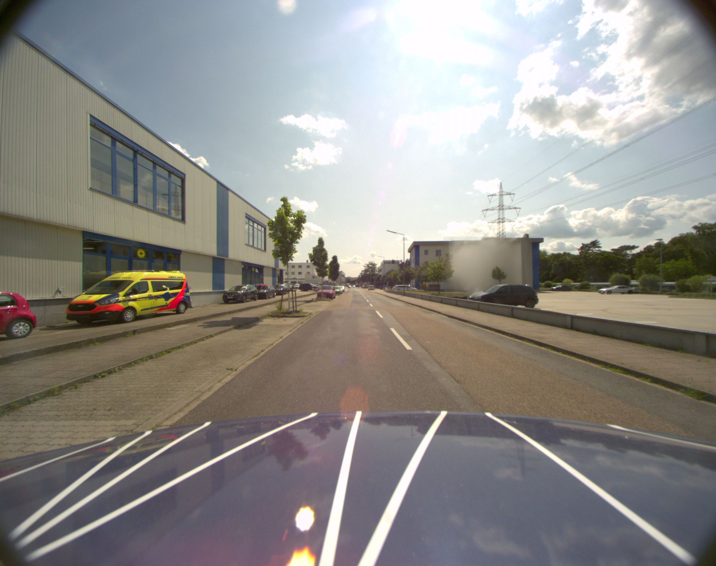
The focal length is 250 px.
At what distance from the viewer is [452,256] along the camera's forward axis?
65.0 m

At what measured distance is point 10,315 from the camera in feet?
24.7

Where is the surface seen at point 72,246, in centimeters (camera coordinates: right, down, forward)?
(-1255, -171, 1101)

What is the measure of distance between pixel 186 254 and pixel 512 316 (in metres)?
20.7

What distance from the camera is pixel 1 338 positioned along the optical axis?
24.0ft

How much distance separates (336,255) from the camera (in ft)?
132

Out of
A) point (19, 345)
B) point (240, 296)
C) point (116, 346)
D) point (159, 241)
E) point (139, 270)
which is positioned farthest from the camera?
point (240, 296)

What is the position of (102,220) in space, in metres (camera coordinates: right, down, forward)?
(-12.14, -3.06, 11.88)

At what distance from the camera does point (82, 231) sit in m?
11.0

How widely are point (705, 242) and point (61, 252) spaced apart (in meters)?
86.7

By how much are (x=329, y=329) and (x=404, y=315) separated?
5.32m

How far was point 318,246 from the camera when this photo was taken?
26.4 meters

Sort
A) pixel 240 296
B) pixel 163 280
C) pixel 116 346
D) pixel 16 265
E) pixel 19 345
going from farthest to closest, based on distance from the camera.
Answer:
1. pixel 240 296
2. pixel 163 280
3. pixel 16 265
4. pixel 19 345
5. pixel 116 346

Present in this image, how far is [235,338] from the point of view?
8052mm

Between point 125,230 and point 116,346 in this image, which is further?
point 125,230

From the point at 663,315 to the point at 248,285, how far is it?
1263 inches

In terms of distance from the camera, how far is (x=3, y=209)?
28.1 ft

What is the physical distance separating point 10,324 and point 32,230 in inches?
177

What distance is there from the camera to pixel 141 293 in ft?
39.1

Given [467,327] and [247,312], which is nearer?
[467,327]

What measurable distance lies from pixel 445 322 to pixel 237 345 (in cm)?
840

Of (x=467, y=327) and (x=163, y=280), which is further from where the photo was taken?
(x=163, y=280)

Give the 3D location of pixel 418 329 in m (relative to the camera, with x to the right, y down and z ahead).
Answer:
(2.19, 1.61, 9.30)
